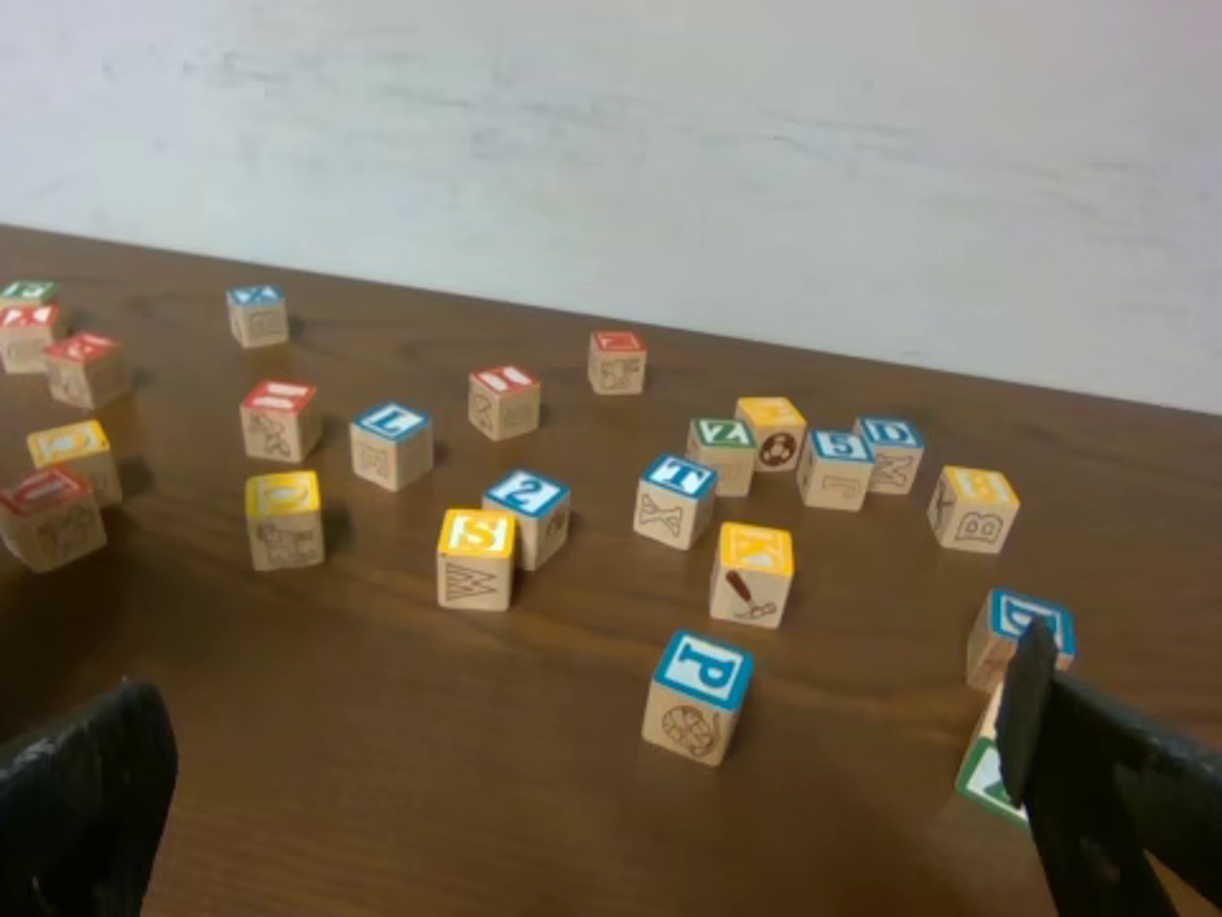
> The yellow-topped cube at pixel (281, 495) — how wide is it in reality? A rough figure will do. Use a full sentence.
To fit around the yellow-topped cube at pixel (281, 495), the fingers should spread 29 mm.
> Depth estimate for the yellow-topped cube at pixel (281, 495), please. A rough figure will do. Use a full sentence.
In this image, the depth of the yellow-topped cube at pixel (281, 495) is roughly 354 mm.
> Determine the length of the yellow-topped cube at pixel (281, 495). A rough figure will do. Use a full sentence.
The maximum extent of the yellow-topped cube at pixel (281, 495) is roughly 41 mm.
